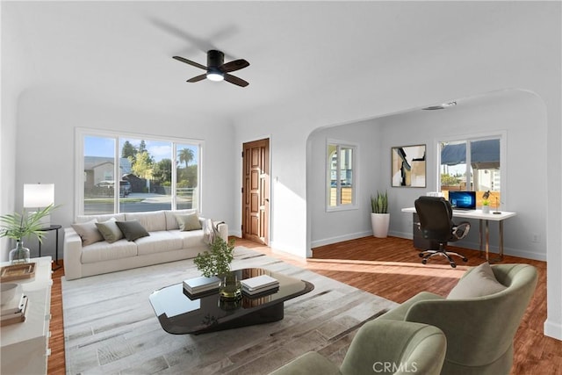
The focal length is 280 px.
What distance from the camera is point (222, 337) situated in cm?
232

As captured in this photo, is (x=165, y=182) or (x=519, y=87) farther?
(x=165, y=182)

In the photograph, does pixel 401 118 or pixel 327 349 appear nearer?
pixel 327 349

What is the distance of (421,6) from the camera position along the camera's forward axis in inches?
90.9

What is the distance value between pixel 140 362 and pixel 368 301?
2.16m

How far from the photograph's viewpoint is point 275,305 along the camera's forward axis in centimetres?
233

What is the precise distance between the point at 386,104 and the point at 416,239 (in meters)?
2.92

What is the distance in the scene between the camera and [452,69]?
2.97m

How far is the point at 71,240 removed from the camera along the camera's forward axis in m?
3.67

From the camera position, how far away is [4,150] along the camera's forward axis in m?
3.32

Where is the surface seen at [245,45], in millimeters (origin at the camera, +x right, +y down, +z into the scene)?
(-370, -1481, 2963)

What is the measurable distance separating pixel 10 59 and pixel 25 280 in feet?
8.11

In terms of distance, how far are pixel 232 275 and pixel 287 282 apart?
56cm

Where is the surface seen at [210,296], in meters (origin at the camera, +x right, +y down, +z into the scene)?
(-0.60, 0.92, 2.40)

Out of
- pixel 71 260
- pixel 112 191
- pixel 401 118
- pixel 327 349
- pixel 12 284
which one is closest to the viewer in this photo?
pixel 12 284

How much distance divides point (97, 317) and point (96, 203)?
2.98 metres

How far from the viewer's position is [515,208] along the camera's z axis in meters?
4.85

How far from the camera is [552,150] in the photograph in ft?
7.63

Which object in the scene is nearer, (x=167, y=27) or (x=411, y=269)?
(x=167, y=27)

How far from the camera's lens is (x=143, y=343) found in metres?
2.25

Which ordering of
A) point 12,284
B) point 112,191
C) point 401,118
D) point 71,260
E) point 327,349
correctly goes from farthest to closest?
1. point 401,118
2. point 112,191
3. point 71,260
4. point 327,349
5. point 12,284

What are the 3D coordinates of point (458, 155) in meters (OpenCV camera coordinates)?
(3.51, -0.64, 5.61)

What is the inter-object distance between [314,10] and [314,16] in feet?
0.30
